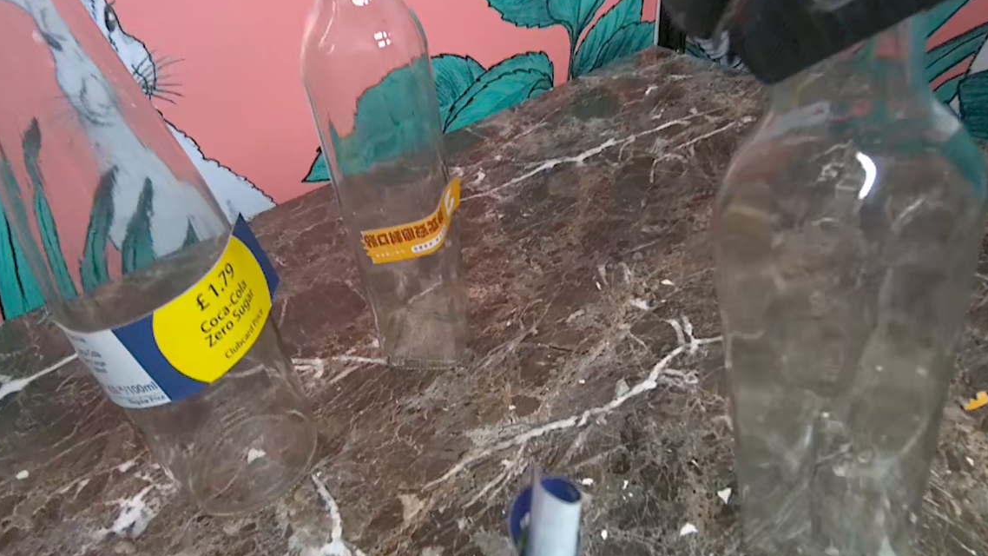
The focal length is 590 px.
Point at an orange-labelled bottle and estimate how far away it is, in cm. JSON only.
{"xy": [387, 91], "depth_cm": 27.2}
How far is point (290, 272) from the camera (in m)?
0.468
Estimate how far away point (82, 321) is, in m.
0.223
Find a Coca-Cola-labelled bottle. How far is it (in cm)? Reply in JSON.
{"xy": [139, 229], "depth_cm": 21.9}
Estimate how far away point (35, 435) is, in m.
0.358
